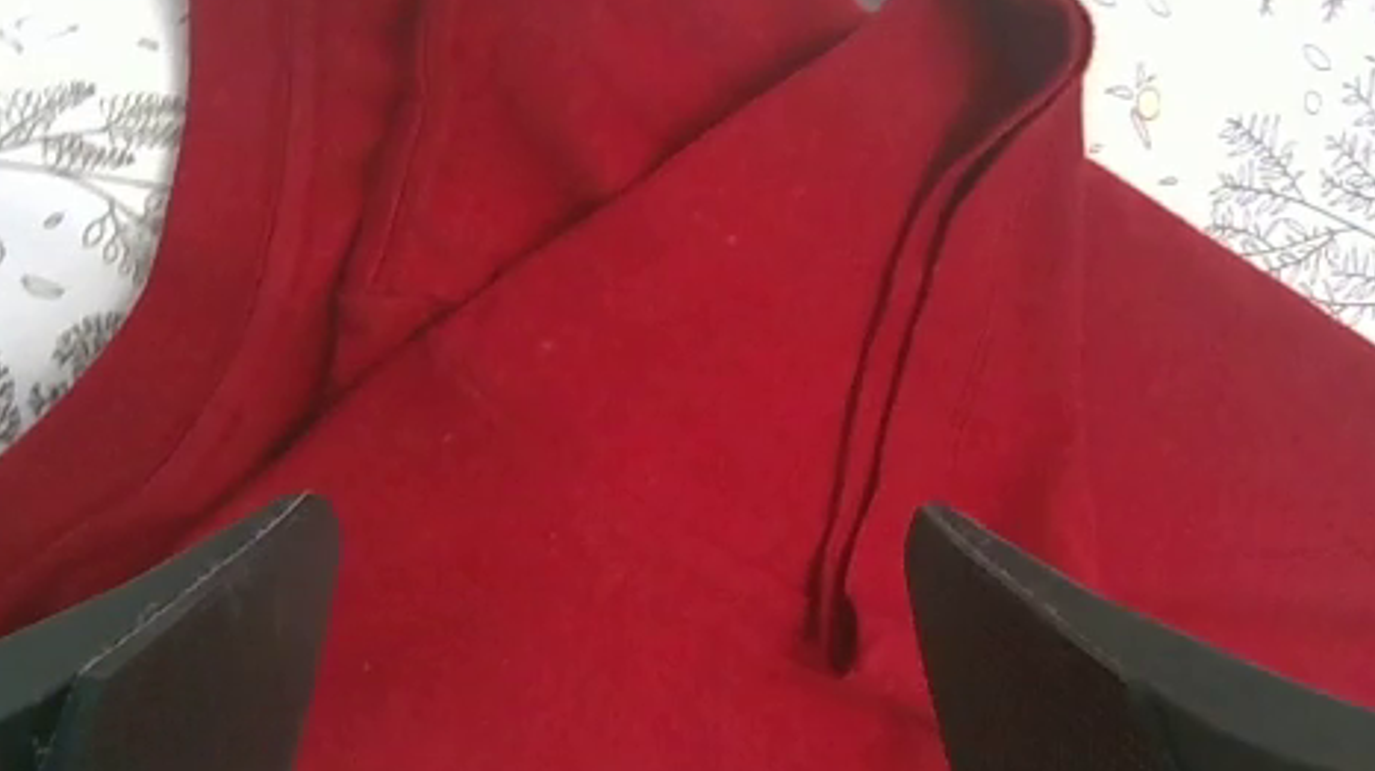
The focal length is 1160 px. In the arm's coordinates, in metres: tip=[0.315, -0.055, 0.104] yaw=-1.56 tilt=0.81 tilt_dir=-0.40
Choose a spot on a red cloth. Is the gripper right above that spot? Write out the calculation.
Red cloth: at (628, 266)
Going straight down, the gripper lands at: (464, 428)
Gap right in the picture ~ 0.032 m
Gap up in the picture ~ 0.030 m
Picture right, in the arm's axes = (cos(yaw), sin(yaw)) = (cos(-1.56), sin(-1.56)) = (0.011, -1.000)
Picture up, in the arm's axes = (-sin(yaw), cos(yaw)) = (1.000, 0.011)
Move = gap right * picture right + gap up * picture up = 0.032 * (0.011, -1.000) + 0.030 * (1.000, 0.011) = (0.030, -0.032) m
Goal = tip + move = (0.315, -0.055) + (0.030, -0.032) = (0.345, -0.087) m
Length of the move = sqrt(0.030**2 + (-0.032)**2) = 0.044 m
Lined up (within 0.02 m)? 0.044 >= 0.02, so no
